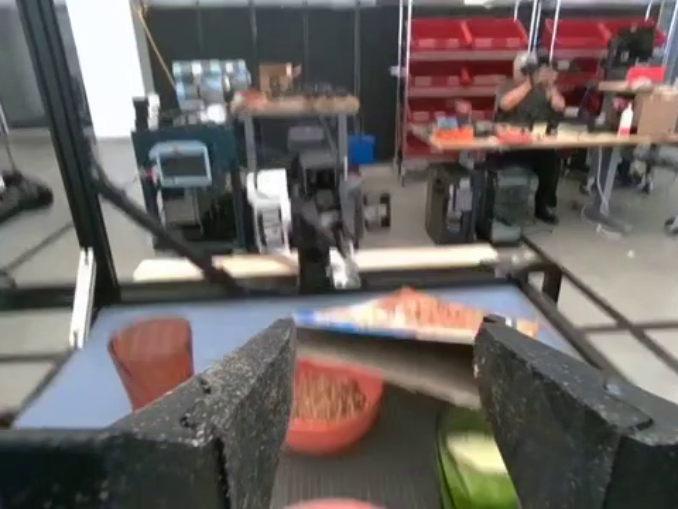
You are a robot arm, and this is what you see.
Estimate how far from the lens pixel x=403, y=410 is.
Approximately 0.54 meters
Camera distance of pixel x=245, y=185?
Approximately 2.73 meters
Estimate the camera's range to pixel x=201, y=91.
Approximately 2.62 meters
Estimate how far from the lens pixel x=250, y=289 is.
Approximately 0.79 meters
Pixel x=250, y=289 from pixel x=342, y=57, distance?
Approximately 3.70 meters
